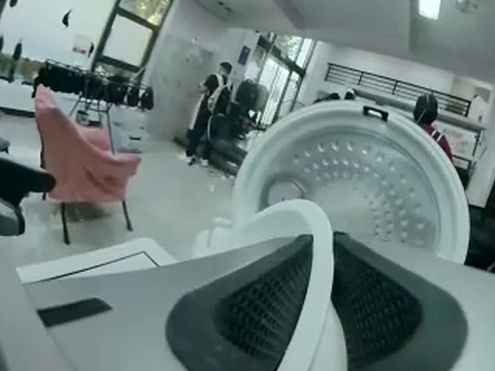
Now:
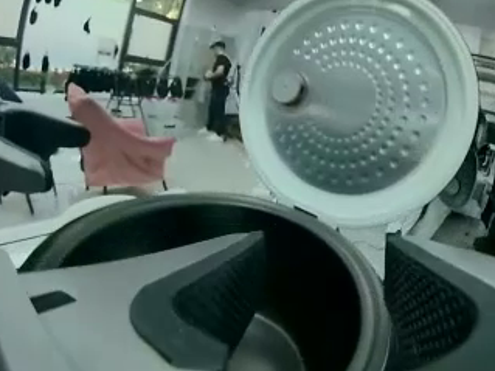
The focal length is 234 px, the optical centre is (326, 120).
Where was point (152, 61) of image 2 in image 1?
[127, 65]
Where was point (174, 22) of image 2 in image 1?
[155, 28]
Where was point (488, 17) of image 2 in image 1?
[463, 65]
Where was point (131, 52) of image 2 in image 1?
[106, 53]
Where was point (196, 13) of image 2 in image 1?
[178, 22]
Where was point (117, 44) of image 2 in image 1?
[93, 43]
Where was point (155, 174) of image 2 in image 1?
[116, 194]
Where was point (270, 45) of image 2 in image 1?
[268, 153]
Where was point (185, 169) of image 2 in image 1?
[147, 190]
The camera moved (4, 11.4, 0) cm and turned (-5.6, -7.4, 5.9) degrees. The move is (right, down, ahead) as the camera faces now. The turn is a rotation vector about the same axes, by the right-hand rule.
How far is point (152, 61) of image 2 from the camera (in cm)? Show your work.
Match in image 1: (127, 65)
Lens distortion: too large to triangulate
Estimated depth ~ 371.4 cm
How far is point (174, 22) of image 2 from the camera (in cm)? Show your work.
Match in image 1: (155, 28)
Lens distortion: too large to triangulate
Estimated depth ~ 384.9 cm
